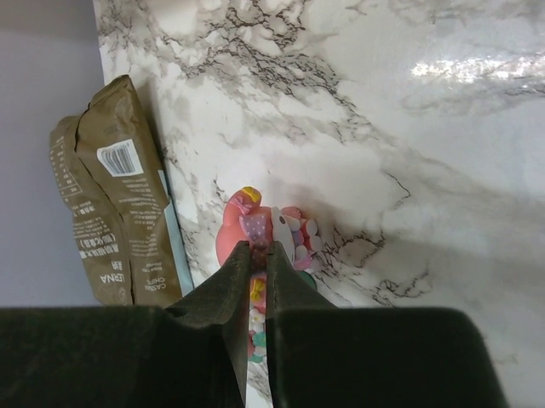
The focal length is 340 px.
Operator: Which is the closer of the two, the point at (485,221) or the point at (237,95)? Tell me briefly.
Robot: Going with the point at (485,221).
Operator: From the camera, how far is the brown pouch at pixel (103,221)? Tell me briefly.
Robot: 37.9 cm.
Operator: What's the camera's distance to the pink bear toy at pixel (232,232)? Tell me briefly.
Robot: Looks like 16.1 cm.
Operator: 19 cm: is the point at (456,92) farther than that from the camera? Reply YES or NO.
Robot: NO
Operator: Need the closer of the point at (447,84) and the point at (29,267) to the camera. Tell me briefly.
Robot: That's the point at (447,84).
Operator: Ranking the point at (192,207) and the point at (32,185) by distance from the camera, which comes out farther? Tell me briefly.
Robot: The point at (32,185) is the farther one.
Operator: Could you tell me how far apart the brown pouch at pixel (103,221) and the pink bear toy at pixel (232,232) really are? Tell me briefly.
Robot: 28.0 cm or so.
